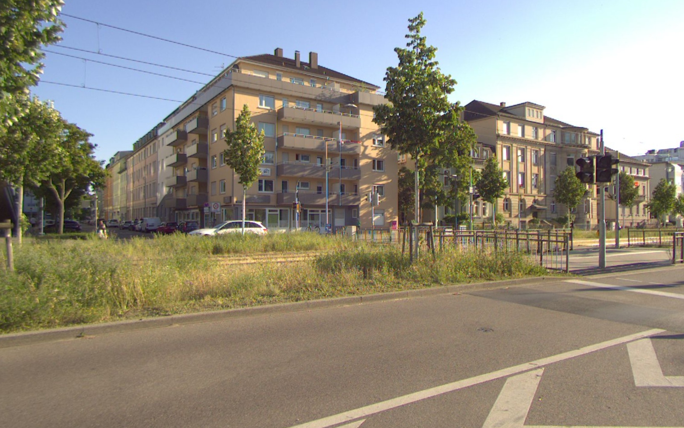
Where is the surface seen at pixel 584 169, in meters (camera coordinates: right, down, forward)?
(7.00, -1.24, 13.05)

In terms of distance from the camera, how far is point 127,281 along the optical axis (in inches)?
265

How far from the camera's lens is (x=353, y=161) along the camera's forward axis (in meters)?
55.4

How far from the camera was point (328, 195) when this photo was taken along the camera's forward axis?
47.3 metres

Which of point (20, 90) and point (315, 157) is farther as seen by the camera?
point (315, 157)

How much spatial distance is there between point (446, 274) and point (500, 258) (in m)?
2.40

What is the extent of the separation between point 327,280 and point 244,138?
14.5 metres

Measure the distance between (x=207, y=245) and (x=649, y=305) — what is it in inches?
590

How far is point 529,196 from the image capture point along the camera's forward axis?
70.4 meters

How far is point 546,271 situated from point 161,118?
2828 inches

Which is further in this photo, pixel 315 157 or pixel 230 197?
pixel 315 157

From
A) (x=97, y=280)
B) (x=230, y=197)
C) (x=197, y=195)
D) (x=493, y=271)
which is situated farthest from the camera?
(x=197, y=195)

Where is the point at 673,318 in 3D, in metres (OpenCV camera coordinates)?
(4.71, 1.43, 6.48)

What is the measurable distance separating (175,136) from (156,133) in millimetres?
16329

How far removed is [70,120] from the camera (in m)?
37.8

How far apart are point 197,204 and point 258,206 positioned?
31.9 feet

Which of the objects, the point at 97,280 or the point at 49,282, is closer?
the point at 49,282

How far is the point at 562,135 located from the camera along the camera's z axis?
74.7 m

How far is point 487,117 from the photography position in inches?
2607

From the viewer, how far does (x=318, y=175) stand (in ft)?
159

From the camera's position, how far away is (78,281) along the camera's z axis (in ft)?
21.7

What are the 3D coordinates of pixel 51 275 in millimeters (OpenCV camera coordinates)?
(-4196, 846, 6344)

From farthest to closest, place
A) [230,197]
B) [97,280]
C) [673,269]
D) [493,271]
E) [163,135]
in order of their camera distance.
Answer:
[163,135], [230,197], [673,269], [493,271], [97,280]
